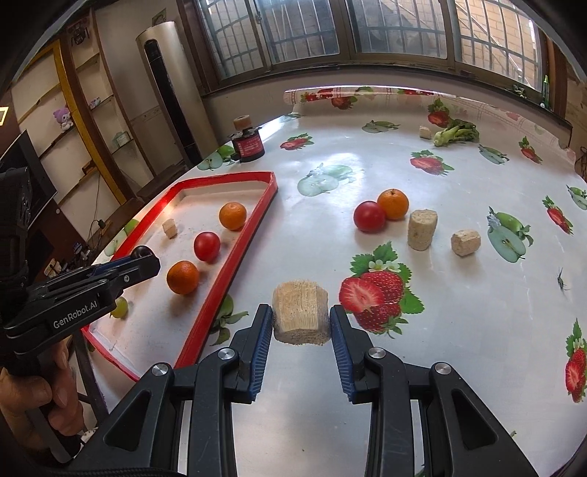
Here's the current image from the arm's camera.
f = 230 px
<question>Which way should the wrist camera pan, right or left, to bring the tray near (160, 328) to the middle of the image?</question>
<answer>left</answer>
<question>In the camera image, which way does the gripper travel when it goes straight from the beige cut block near (300, 303) over to the orange near (392, 201): left or right?</question>
<answer>right</answer>
<question>After a pan to centre the orange near (392, 201) that stops halfway, on which side of centre does the orange near (392, 201) remain, right or left?</question>
<answer>right</answer>
<question>If the goal is to get the tray near (160, 328) farther from the photo's vertical midline, should I tap its right or left side?</question>
<answer>right</answer>
